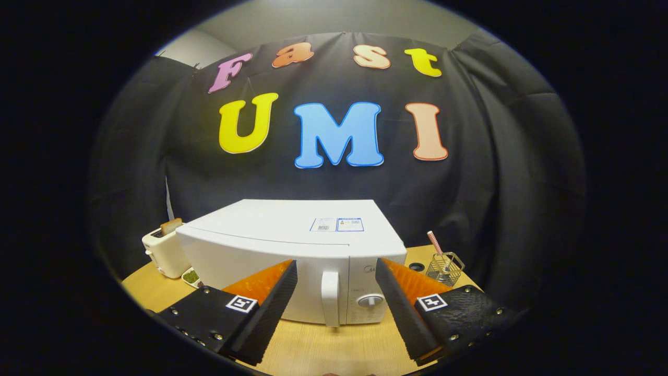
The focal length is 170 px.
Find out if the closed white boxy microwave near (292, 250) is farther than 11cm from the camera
Yes.
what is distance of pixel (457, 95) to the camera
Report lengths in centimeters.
50.9
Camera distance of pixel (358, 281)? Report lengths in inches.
7.2
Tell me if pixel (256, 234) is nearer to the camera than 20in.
Yes.
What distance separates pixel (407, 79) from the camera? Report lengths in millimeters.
549
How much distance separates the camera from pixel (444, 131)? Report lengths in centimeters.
56.5
